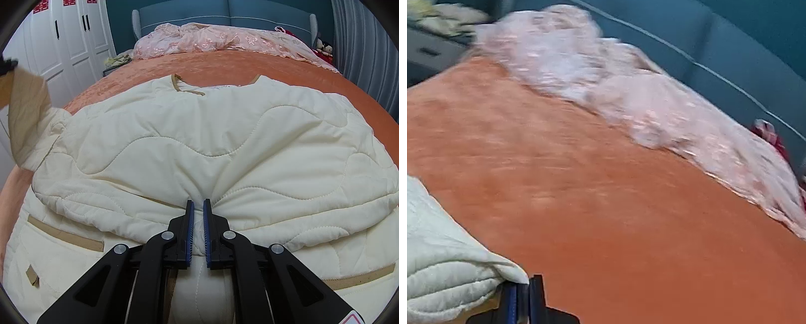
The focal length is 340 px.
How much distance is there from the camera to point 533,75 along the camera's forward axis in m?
1.130

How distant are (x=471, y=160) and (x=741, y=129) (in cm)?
122.1

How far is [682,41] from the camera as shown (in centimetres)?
157.8

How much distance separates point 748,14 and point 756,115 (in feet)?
1.805

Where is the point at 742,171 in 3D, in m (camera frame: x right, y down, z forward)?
(0.569, 0.024, 1.328)

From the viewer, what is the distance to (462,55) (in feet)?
4.568

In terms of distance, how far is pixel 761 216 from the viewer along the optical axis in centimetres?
120.4

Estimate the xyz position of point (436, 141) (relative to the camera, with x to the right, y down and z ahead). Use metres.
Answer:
(-0.310, -0.043, 0.569)

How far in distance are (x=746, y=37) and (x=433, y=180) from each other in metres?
1.702

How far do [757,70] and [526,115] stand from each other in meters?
1.349

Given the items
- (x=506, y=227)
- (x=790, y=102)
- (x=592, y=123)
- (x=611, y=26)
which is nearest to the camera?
(x=506, y=227)

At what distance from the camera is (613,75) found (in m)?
1.219

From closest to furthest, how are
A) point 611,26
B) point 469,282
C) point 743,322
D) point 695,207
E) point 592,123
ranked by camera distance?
point 469,282, point 743,322, point 695,207, point 592,123, point 611,26

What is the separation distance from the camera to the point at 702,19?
158.0 cm

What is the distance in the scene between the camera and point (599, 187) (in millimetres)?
726

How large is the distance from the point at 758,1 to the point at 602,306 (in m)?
1.821

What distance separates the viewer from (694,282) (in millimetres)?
598

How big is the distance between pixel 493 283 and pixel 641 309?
404mm

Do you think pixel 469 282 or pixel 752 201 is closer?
pixel 469 282

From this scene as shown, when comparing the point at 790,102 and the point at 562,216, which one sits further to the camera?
the point at 790,102

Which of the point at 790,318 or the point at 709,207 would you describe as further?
the point at 709,207

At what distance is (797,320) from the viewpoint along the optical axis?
0.691 m

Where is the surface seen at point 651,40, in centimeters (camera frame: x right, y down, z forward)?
(23.3, -57.6, 154.4)
